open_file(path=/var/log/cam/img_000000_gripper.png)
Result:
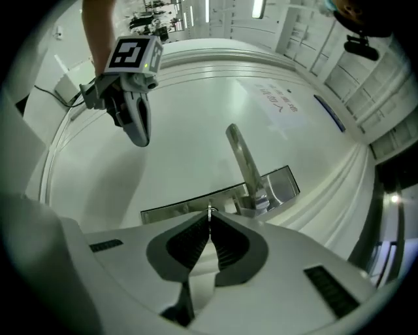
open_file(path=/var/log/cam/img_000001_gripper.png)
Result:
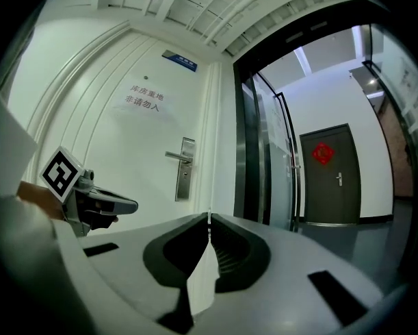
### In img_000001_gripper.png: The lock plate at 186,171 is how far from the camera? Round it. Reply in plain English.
The z-distance from the camera to the lock plate at 186,171 is 52 cm.

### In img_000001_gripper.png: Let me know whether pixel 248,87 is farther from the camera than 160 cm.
no

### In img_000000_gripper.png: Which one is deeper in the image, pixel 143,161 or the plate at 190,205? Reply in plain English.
Between pixel 143,161 and the plate at 190,205, the one that lies farther from the camera is pixel 143,161.

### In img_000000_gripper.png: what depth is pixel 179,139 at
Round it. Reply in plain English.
Pixel 179,139 sits 22 cm from the camera.

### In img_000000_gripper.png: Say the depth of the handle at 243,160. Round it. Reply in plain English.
The picture puts the handle at 243,160 at a depth of 13 cm.

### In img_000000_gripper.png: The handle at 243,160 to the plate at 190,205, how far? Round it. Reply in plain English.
distance from the handle at 243,160 to the plate at 190,205 is roughly 12 cm

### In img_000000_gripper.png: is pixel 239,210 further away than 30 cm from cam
no

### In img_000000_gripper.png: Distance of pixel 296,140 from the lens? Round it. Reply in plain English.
The depth at pixel 296,140 is 22 cm.

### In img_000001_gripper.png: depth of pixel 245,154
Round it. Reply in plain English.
The depth at pixel 245,154 is 66 cm.

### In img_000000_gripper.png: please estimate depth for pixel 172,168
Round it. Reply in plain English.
The depth at pixel 172,168 is 20 cm.

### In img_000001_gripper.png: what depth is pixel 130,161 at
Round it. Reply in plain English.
Pixel 130,161 has a depth from the camera of 39 cm.

